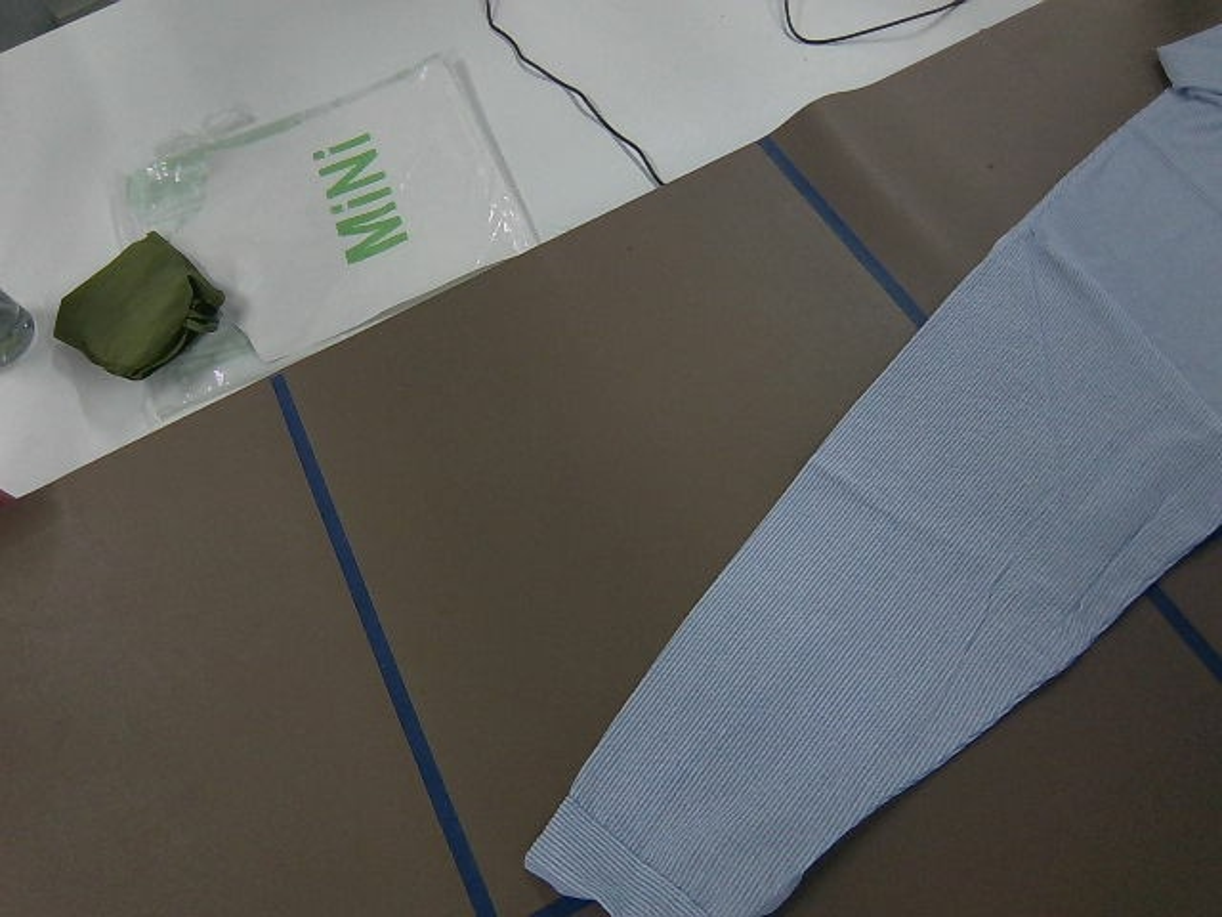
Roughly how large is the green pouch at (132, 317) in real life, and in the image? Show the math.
Physical size ≈ 11.8 cm
Edges: (85, 355), (197, 267)
Apparent size = √((197 − 85)² + (355 − 267)²) = 142 px
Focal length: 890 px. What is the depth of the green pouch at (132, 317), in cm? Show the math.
Depth = focal length × physical size / apparent size = 890 × 11.8 / 142 = 74.0 cm
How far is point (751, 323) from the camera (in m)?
0.602
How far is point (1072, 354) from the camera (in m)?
0.561
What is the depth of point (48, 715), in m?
0.538
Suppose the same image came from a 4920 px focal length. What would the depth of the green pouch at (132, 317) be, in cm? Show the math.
Depth = focal length × physical size / apparent size = 4920 × 11.8 / 142 = 408.8 cm
